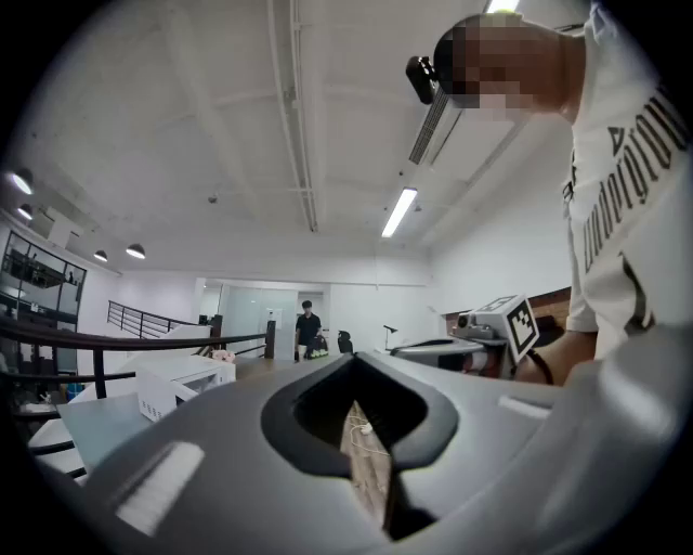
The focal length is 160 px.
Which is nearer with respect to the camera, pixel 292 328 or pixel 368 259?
pixel 368 259

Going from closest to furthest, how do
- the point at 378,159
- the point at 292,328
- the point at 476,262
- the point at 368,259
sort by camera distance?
the point at 378,159, the point at 476,262, the point at 368,259, the point at 292,328

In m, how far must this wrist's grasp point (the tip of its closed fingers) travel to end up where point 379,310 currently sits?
3.574

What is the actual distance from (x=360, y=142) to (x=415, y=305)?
3403mm

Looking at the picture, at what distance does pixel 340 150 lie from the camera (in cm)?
198.6

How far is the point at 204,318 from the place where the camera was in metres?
4.752

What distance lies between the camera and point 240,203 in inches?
121.32

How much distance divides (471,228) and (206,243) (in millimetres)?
6169

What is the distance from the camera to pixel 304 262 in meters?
3.618

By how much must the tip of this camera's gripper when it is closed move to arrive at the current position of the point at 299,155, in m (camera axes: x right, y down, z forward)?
(-0.740, -1.787, 1.937)

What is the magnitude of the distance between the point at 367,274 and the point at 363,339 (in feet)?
4.730

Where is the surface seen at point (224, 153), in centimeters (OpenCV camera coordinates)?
(-192.6, -185.3, 181.2)

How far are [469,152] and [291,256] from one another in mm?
3621

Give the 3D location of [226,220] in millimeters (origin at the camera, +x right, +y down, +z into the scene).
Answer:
(-3292, -1409, 3680)

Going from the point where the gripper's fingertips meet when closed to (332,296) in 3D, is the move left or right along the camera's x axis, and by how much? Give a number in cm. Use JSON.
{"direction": "left", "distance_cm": 35.8}

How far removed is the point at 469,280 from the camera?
269.7cm

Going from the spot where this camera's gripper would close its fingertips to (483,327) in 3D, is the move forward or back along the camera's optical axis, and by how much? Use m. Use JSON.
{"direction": "forward", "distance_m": 0.070}

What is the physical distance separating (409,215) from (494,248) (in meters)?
1.683

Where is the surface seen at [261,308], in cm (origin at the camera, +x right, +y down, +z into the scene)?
(-293.8, 119.8, 502.1)

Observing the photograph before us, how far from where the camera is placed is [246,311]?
490.2 cm

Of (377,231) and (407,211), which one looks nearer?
(407,211)

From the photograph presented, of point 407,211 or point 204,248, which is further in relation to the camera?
point 204,248

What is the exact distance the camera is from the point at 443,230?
3.316 m

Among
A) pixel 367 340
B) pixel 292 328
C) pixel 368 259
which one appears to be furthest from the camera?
pixel 292 328

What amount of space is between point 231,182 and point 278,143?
137.5 centimetres

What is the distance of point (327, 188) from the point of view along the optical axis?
2.701 meters

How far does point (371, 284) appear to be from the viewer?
143.03 inches
